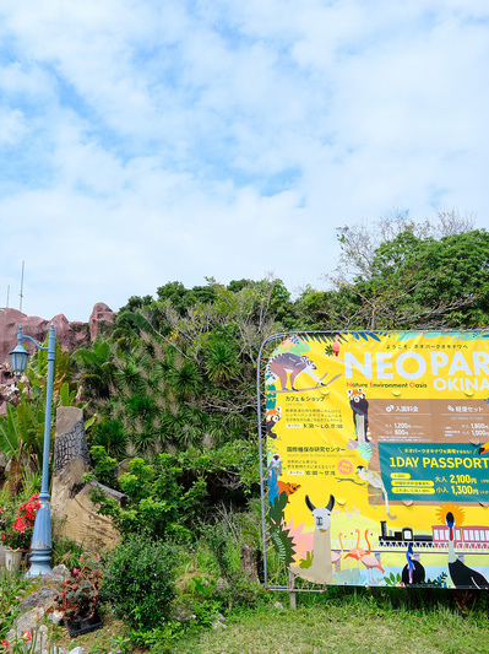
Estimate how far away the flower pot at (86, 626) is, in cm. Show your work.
Endpoints: (66, 629), (102, 619)
Actual size ≈ 36.6 cm
Size in the image = √((102 - 66)² + (629 - 619)²) = 37 px
Focal length ≈ 570 px
Distance = focal length · actual size / size in the image = 570 · 36.6 / 37 = 563.8 cm
